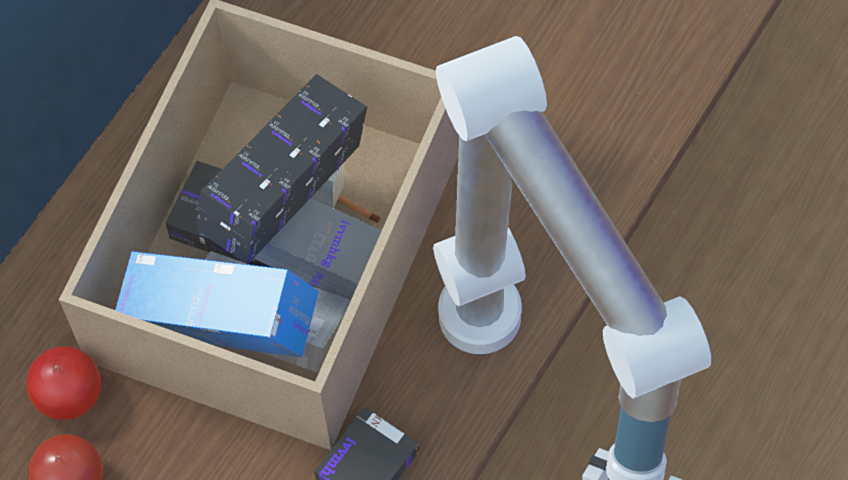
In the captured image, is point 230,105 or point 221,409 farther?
point 230,105

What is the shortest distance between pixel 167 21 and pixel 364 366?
39.23 inches

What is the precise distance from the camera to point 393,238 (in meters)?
2.363

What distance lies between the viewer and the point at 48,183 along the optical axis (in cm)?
316.5

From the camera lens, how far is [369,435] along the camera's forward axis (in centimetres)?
239.1

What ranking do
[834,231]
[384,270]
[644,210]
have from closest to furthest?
[384,270] → [644,210] → [834,231]

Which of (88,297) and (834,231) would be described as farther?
(834,231)

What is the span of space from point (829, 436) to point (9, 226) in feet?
3.924

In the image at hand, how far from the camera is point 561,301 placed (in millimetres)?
2484

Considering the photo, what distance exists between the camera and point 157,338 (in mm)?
2305

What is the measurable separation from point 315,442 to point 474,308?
23.0cm

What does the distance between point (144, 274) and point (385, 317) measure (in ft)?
0.935

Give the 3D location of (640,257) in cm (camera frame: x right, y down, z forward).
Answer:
(31.5, 2.5, 318.4)

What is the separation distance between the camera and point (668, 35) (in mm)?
2633

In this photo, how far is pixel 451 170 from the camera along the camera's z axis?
2556 mm

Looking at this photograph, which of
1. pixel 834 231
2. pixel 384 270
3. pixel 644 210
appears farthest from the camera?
pixel 834 231

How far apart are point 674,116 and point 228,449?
658 mm

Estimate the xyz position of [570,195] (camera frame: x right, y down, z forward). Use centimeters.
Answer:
(13.1, -4.0, 195.4)

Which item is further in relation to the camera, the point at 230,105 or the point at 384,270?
the point at 230,105

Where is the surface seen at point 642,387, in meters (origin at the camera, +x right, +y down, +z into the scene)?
(0.200, 0.135, 2.000)

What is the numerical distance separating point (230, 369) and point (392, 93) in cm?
39.3

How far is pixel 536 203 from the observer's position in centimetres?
196.3

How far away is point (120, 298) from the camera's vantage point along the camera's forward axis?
7.721 feet
